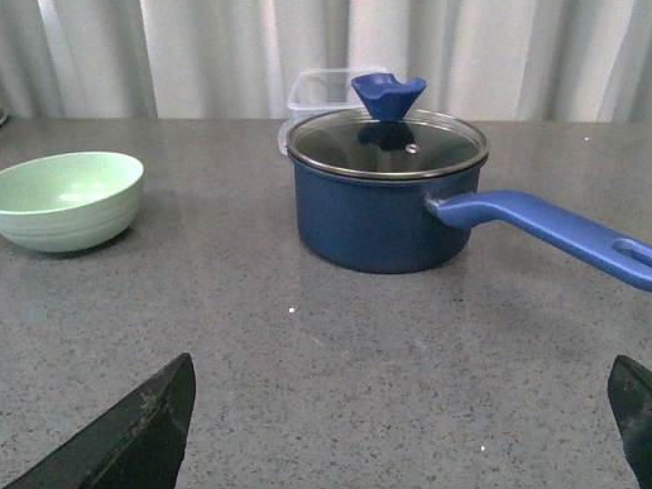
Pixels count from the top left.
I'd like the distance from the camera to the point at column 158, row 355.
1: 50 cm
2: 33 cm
2
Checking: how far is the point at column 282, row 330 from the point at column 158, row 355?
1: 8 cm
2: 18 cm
1
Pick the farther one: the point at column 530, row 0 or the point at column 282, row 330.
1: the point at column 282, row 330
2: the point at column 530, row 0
2
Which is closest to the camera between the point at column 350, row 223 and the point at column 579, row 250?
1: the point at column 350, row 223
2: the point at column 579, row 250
2
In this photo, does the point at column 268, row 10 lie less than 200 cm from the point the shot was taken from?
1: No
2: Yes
2
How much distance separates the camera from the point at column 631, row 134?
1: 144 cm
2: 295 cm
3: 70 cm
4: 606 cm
3
